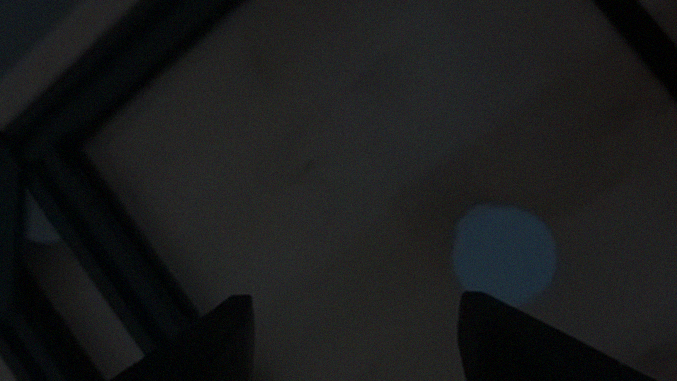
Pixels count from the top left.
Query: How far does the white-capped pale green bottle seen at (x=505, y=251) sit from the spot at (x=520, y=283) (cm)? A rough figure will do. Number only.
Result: 1
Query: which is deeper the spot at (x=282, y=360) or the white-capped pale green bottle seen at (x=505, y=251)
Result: spot at (x=282, y=360)
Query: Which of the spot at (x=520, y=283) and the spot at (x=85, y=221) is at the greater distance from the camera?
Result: spot at (x=85, y=221)
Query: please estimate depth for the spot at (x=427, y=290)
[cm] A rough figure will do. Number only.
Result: 22
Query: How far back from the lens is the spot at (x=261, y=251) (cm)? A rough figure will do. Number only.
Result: 22
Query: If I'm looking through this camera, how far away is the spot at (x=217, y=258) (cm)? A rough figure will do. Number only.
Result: 23
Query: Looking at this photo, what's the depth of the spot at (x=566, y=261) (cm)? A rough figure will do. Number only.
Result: 21
